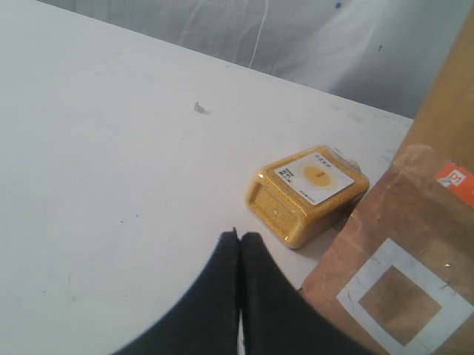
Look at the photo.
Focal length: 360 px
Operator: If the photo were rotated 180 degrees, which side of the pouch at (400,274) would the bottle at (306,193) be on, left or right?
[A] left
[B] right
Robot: B
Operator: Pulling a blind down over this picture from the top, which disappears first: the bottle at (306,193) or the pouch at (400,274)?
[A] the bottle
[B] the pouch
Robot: A
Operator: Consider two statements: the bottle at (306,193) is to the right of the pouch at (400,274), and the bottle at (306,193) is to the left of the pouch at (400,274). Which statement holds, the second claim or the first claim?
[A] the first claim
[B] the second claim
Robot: B
